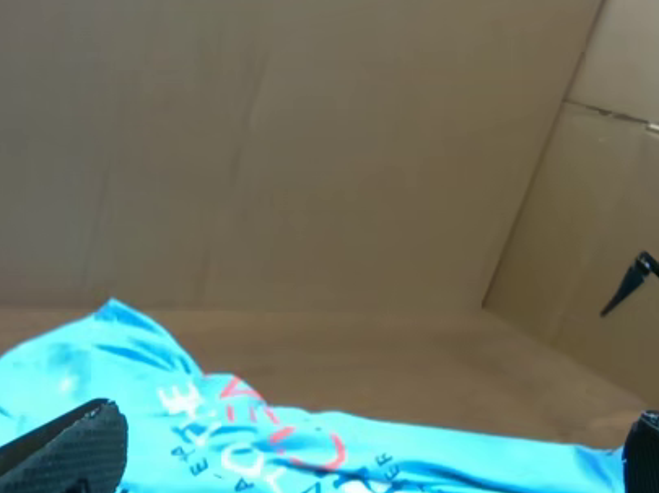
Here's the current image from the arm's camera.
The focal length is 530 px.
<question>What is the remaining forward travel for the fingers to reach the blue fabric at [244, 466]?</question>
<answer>9.5 in.</answer>
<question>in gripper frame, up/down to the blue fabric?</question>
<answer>11.4 in down.</answer>
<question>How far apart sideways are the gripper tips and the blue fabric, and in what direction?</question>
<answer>4.4 in left.</answer>
